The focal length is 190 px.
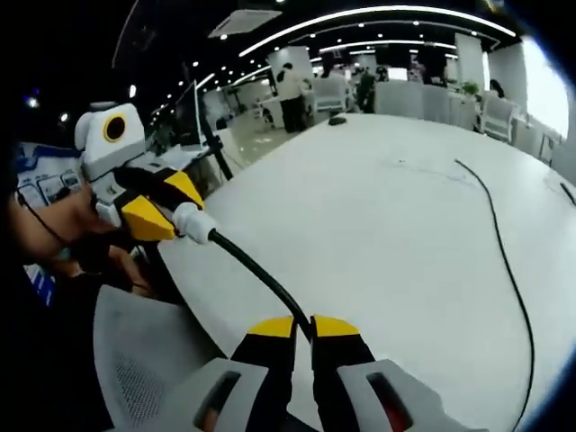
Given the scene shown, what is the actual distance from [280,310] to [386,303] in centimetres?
15.0

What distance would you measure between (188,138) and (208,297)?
58.9 cm

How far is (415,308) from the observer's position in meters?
0.199

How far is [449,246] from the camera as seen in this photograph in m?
0.243

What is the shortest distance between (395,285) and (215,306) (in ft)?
0.944

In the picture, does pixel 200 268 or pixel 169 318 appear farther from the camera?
pixel 200 268

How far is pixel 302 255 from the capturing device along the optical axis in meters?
0.322

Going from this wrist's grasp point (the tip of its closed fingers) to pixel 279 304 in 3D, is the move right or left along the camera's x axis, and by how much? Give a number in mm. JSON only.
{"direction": "left", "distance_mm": 29}

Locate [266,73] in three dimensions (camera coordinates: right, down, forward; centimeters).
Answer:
(-89.7, -457.9, 442.9)

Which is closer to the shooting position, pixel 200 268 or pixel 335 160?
pixel 200 268

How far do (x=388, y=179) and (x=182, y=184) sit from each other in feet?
1.425

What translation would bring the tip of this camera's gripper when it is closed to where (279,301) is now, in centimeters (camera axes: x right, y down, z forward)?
(-2.9, 5.5, 14.1)

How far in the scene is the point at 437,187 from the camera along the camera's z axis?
35.1cm

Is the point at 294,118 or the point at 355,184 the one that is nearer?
the point at 355,184

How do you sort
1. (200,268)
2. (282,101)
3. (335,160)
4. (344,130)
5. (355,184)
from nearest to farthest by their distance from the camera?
(200,268) < (355,184) < (335,160) < (344,130) < (282,101)

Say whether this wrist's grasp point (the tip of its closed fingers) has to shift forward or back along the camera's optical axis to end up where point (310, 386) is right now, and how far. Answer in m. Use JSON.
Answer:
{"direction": "forward", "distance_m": 0.038}

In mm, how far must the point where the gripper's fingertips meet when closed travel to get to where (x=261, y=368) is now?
78

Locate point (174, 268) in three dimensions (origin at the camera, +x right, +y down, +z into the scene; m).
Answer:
(-0.292, 0.108, 0.379)

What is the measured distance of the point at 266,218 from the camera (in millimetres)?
424

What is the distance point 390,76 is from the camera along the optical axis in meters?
2.300

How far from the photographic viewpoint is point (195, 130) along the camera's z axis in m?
0.510

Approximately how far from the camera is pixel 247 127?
14.997 feet

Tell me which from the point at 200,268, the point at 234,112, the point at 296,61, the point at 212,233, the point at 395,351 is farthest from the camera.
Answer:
the point at 234,112

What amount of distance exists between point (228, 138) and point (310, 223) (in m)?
1.871

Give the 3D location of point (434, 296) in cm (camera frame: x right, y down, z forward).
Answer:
(19.1, 10.1, 19.8)

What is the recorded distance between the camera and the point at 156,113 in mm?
3496

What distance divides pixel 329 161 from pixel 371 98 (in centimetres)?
224.5
